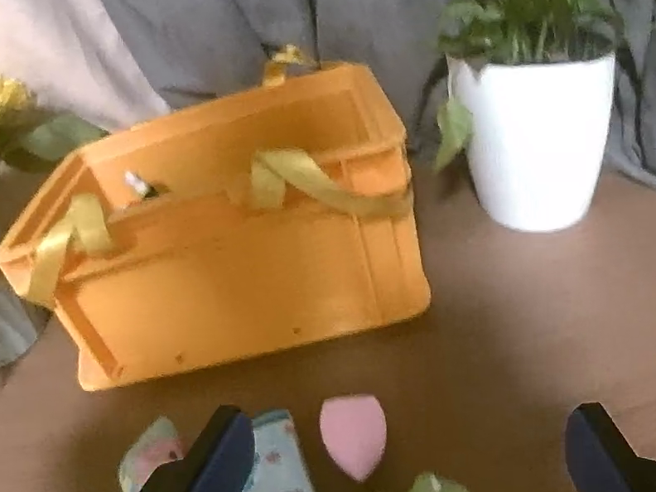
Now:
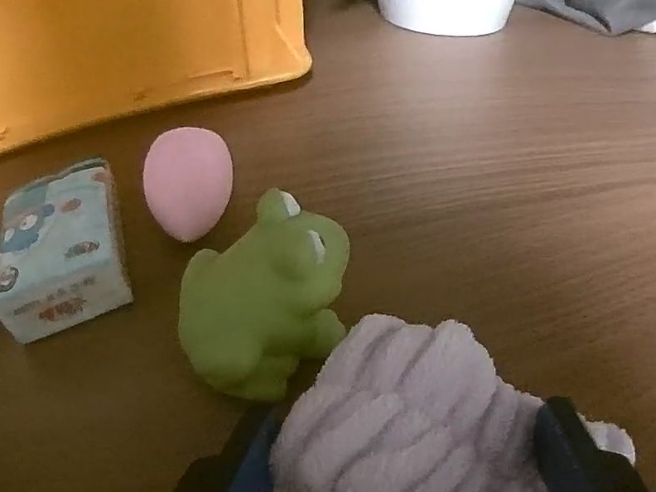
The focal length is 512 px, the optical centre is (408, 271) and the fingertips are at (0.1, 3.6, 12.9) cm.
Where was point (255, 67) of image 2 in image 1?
[388, 309]
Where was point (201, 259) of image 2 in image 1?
out of view
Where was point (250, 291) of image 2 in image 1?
out of view
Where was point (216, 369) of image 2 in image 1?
out of view
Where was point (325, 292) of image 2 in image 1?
out of view
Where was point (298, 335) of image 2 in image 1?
out of view
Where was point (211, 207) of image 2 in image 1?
[375, 455]
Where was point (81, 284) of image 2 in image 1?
out of view
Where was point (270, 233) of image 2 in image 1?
out of view
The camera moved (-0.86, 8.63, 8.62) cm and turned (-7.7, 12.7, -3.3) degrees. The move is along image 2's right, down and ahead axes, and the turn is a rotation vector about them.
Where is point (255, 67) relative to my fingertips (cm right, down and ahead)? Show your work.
Same point in image 1: (388, 309)
Lens distortion: too large to triangulate
Depth by eye ≈ 25.7 cm
Right of the camera ≈ -8.4 cm
Down from the camera ≈ -11.2 cm
Offset = (right, down, depth) - fingertips = (-8.4, -11.2, 25.7) - (0.1, 3.6, 12.9) = (-8.5, -14.8, 12.8) cm
Would closing now pinch that exact spot? no
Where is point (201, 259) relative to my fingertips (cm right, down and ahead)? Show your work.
Same point in image 1: out of view, so can't triangulate
Depth by eye ≈ 15.6 cm
Right of the camera ≈ -6.7 cm
Down from the camera ≈ -0.4 cm
Offset = (right, down, depth) - fingertips = (-6.7, -0.4, 15.6) - (0.1, 3.6, 12.9) = (-6.8, -4.0, 2.7) cm
Would closing now pinch that exact spot? no
